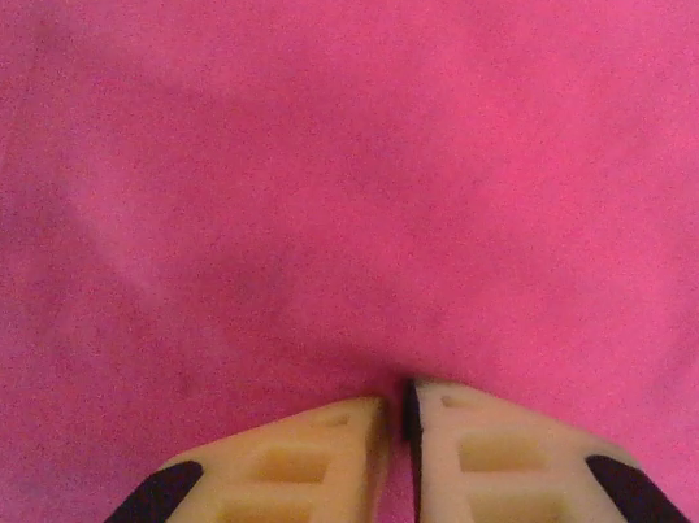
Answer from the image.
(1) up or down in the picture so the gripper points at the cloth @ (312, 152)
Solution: Up.
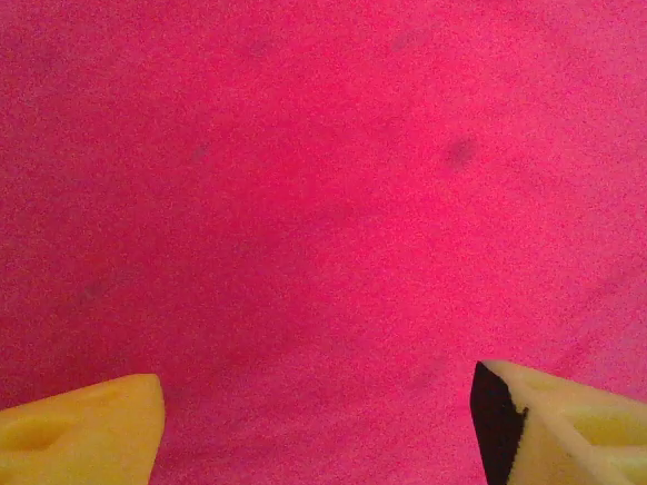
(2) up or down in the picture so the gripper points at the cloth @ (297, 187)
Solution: Up.
